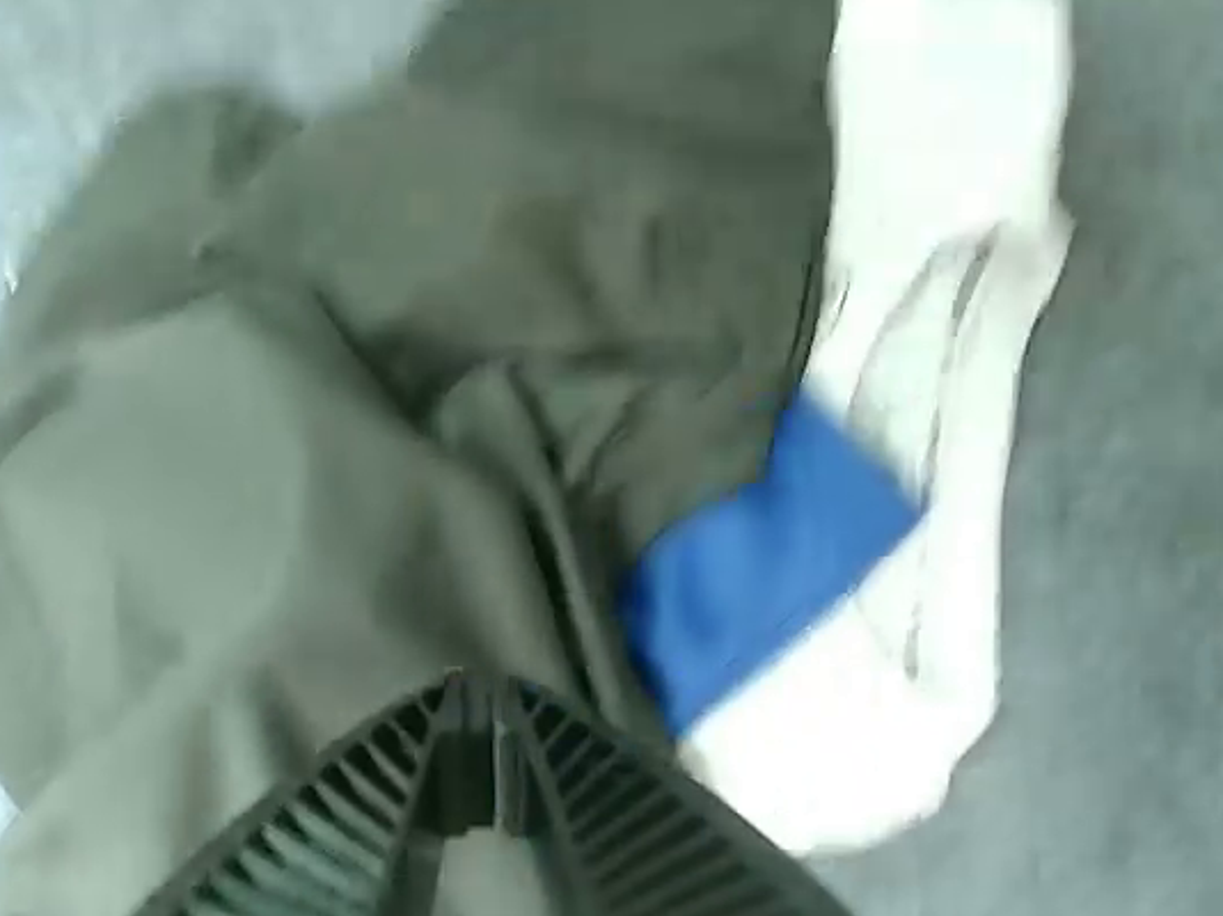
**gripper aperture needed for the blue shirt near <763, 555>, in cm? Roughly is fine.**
The blue shirt near <763, 555>: about 4 centimeters.

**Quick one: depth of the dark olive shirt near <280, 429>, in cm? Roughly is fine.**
23 centimeters from the camera.

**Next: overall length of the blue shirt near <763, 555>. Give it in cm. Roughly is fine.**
That's around 8 centimeters.

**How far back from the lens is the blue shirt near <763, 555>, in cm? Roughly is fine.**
Looks like 26 centimeters.

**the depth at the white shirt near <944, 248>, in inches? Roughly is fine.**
It's roughly 10 inches from the lens.

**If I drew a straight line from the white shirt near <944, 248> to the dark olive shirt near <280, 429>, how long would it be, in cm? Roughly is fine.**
My estimate is 17 centimeters.

